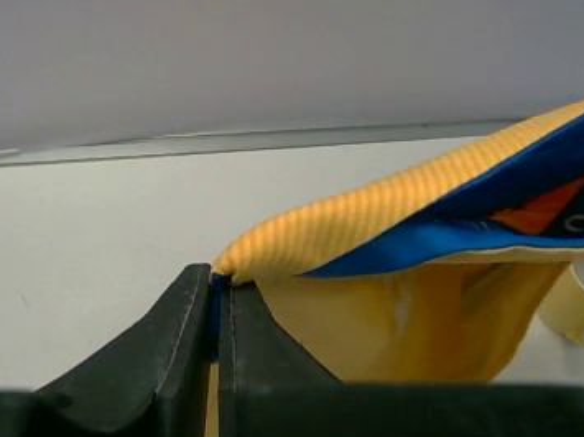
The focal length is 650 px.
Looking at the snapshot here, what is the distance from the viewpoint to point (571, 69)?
2.964 feet

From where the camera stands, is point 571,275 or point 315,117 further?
point 315,117

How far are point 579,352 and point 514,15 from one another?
0.41 metres

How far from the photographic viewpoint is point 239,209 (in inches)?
31.97

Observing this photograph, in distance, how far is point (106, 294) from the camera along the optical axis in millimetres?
716

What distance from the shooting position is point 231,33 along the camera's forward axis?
2.377 ft

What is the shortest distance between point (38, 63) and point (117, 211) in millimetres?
198

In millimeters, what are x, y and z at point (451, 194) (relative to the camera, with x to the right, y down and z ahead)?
(34, -5, 142)

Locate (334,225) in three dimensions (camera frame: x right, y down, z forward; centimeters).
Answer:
(0.9, 0.2, 13.6)

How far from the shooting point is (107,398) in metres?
0.07

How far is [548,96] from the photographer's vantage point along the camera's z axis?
3.099 feet

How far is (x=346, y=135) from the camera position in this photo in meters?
0.91

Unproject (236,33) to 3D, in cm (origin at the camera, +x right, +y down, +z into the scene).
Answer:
(-6.4, -21.1, 72.6)

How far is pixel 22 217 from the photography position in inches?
29.83

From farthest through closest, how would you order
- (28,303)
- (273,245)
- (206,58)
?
1. (206,58)
2. (28,303)
3. (273,245)

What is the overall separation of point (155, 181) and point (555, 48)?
550 millimetres

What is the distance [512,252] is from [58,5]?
61.7cm

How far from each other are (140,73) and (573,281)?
21.06 inches

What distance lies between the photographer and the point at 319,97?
84.7 centimetres

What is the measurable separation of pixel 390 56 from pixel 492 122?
0.24m

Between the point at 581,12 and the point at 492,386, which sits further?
the point at 581,12

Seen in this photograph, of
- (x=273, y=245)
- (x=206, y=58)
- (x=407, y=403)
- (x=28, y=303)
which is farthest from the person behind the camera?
(x=206, y=58)

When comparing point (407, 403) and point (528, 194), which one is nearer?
point (407, 403)
